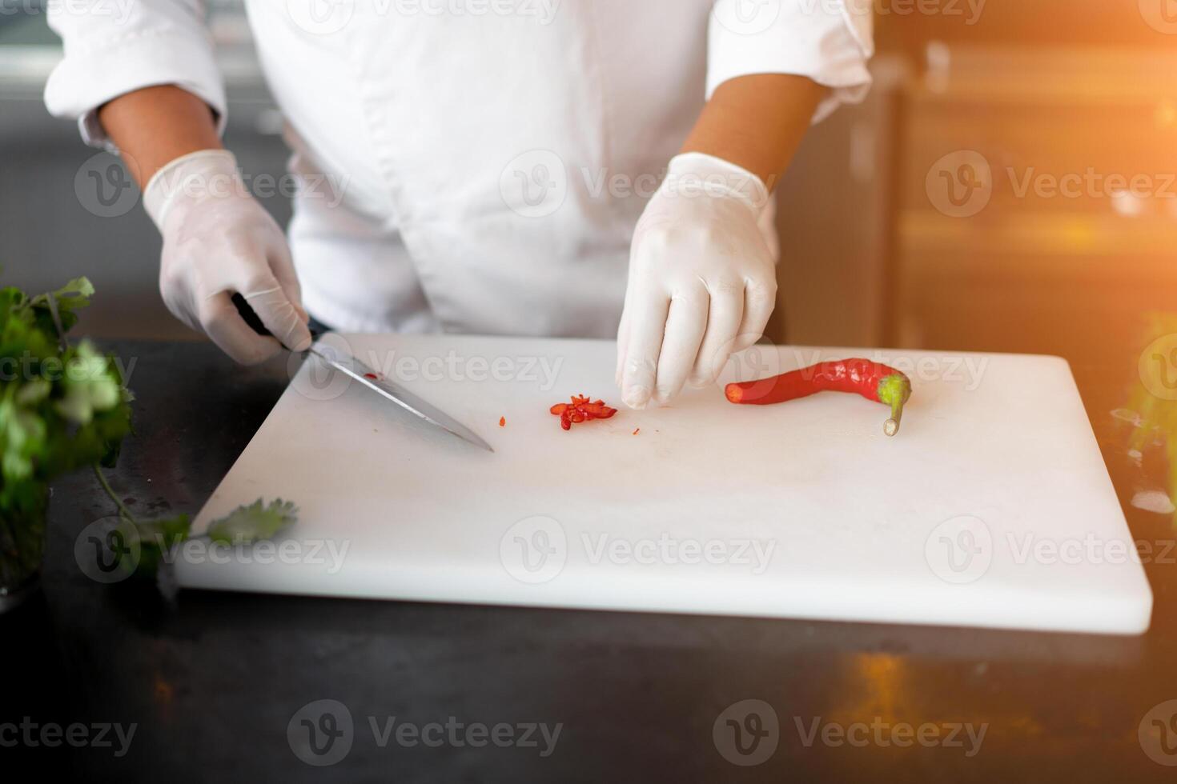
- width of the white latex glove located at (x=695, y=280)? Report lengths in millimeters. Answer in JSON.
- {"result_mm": 93}
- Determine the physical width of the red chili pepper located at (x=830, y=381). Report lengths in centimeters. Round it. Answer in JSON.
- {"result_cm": 2}
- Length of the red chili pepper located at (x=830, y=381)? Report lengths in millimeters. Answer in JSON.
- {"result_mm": 116}
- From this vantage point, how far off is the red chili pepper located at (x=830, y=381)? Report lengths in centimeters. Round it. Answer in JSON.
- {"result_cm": 103}
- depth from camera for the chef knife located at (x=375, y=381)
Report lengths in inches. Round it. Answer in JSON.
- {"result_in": 40}
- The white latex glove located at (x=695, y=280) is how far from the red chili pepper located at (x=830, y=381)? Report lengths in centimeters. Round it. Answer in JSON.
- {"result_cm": 11}
